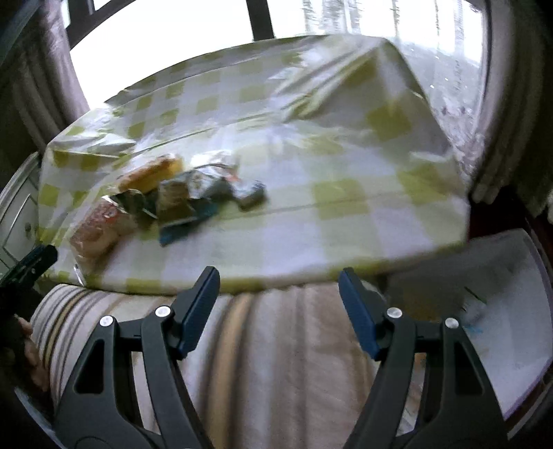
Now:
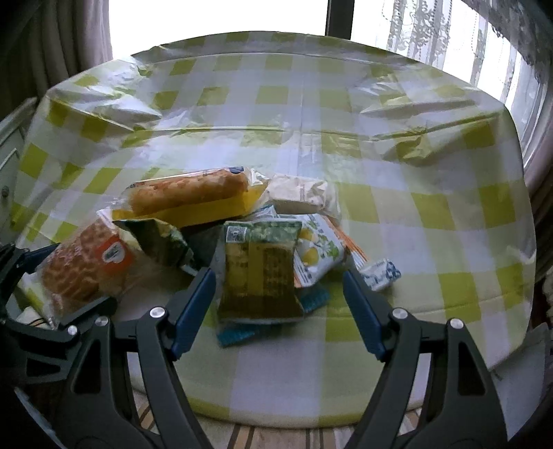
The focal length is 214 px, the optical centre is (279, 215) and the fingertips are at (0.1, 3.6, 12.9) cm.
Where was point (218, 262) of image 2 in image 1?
[157, 200]
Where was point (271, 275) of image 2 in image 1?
[175, 195]
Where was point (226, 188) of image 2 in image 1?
[161, 166]
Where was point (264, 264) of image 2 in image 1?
[172, 191]
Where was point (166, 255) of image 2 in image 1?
[135, 206]
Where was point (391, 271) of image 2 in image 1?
[257, 185]
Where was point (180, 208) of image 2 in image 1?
[140, 182]
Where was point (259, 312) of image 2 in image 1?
[173, 217]
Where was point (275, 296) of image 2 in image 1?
[178, 205]
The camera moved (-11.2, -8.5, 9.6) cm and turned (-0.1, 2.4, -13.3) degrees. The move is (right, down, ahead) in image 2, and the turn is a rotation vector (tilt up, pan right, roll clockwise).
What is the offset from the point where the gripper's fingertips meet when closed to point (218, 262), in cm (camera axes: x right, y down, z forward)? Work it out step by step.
In image 1: (157, 200)
Lens distortion: too large to triangulate
Depth by eye ~ 13.7 cm
Right of the camera ~ -4.1 cm
Down from the camera ~ 3.2 cm
Offset = (right, down, depth) - fingertips = (-4.1, 3.2, 13.7) - (0.1, 3.6, 12.9) = (-4.2, -0.4, 0.8) cm
Between the fingers? maybe
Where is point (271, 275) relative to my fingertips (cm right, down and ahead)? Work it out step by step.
In image 1: (175, 195)
Lens distortion: too large to triangulate
Depth by eye ~ 11.8 cm
Right of the camera = (x - centre x) * depth / focal length = (271 - 279) * 11.8 / 214 = -0.4 cm
Down from the camera = (y - centre y) * depth / focal length = (275 - 215) * 11.8 / 214 = 3.3 cm
Offset = (right, down, depth) - fingertips = (-0.4, 3.3, 11.8) - (0.1, 3.6, 12.9) = (-0.5, -0.3, -1.1) cm
Between the fingers? yes
